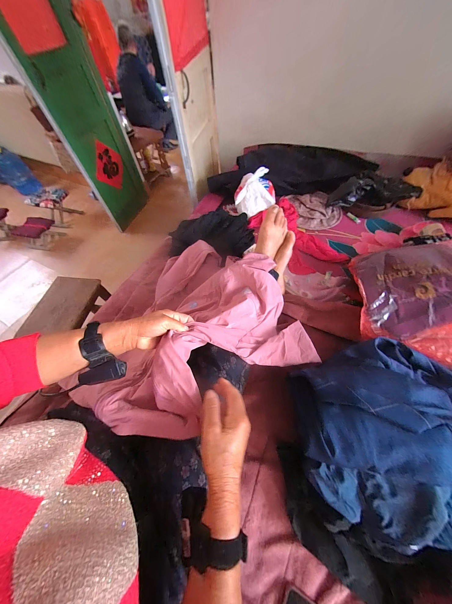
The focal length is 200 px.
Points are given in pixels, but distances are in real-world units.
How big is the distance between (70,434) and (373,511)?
0.513 meters

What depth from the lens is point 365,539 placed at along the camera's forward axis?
0.350 meters

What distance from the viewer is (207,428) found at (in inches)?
10.76

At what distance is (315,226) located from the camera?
866 mm

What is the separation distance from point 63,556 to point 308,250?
0.888 m

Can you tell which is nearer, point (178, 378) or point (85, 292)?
point (178, 378)

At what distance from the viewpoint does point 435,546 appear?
0.318 m

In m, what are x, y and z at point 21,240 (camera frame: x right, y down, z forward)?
(-1.956, -0.593, 1.870)

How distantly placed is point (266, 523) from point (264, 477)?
0.074 metres

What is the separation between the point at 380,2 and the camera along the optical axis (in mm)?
638

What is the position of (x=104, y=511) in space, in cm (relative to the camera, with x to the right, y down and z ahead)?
(-15.3, 26.2, 24.5)

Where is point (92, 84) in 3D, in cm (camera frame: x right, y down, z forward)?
(-91.6, -148.6, 133.4)

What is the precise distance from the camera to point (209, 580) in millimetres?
207

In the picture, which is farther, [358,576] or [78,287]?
[78,287]

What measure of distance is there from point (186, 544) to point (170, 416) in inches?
6.02

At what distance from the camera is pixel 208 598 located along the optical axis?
0.652ft

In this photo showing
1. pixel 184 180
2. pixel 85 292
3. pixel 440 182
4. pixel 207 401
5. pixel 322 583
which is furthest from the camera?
pixel 184 180

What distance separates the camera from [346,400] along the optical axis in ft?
1.219

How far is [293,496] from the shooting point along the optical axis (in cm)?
39.8

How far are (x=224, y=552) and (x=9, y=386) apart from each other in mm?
361

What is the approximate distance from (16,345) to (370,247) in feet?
3.518

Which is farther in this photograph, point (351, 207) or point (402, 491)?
point (351, 207)

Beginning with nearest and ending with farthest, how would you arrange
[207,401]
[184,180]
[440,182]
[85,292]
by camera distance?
[207,401]
[440,182]
[85,292]
[184,180]
